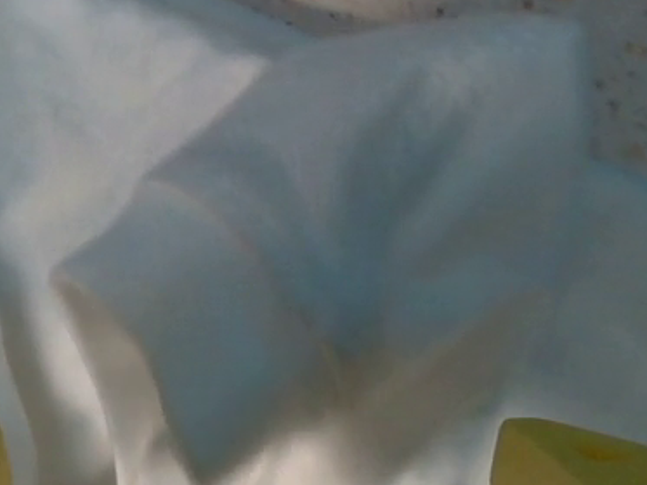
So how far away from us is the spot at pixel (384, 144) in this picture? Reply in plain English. It's 126 millimeters away.
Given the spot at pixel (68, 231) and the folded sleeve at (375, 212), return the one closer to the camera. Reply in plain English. That would be the folded sleeve at (375, 212).
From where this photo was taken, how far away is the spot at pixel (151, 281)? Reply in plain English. It's roughly 110 millimeters from the lens.
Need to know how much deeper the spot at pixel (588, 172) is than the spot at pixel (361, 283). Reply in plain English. About 21 millimeters.
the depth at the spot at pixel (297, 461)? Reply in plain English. Its depth is about 131 millimeters.
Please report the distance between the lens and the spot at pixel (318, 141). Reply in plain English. 123 millimeters.
